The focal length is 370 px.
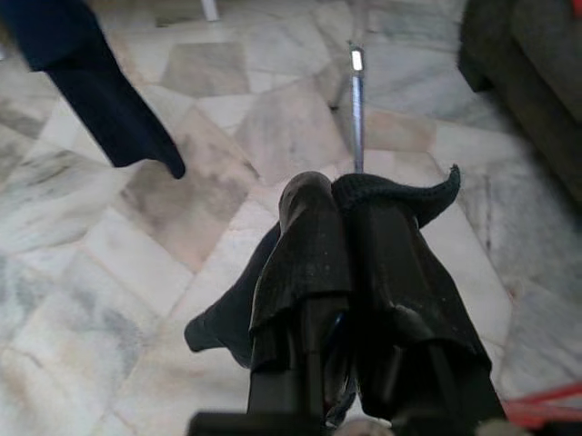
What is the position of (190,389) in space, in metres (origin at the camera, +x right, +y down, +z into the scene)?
(-0.194, 0.338, 0.711)

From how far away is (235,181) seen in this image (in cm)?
92.4

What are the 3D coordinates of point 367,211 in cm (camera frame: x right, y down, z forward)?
(1.4, -0.1, 6.8)

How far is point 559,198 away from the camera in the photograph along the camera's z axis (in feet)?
2.780

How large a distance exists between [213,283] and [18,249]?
493 millimetres

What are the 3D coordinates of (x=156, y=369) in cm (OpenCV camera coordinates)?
(-26.7, 30.9, 73.2)

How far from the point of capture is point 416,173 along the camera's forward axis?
896mm

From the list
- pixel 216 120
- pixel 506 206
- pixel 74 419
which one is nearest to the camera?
pixel 74 419

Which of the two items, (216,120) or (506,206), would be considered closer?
(506,206)

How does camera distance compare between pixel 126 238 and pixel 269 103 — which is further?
pixel 269 103

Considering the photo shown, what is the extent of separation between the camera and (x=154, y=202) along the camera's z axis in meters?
0.913

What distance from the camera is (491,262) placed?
795mm

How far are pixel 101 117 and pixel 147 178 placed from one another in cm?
34.1

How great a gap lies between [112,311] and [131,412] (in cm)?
21.1

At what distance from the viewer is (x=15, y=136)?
3.457 ft

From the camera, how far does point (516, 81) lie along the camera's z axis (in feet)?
2.703

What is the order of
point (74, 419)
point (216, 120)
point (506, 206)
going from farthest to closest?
point (216, 120) → point (506, 206) → point (74, 419)

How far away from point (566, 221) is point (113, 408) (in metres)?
1.029

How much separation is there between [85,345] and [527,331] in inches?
35.29

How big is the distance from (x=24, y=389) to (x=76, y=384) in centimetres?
10.7

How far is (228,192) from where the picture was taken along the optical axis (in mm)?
910

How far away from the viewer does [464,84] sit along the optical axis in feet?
3.345

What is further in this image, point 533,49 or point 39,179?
point 39,179
